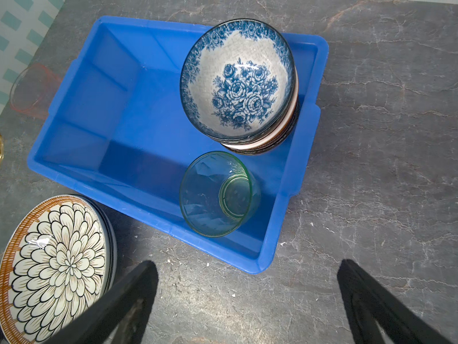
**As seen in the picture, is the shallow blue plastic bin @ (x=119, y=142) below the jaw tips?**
no

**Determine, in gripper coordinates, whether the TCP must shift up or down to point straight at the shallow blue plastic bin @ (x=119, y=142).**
down

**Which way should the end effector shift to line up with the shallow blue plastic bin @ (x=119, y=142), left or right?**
left

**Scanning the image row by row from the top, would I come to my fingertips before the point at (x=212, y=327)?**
yes

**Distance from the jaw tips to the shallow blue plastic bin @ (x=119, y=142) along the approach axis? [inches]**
11.1 in

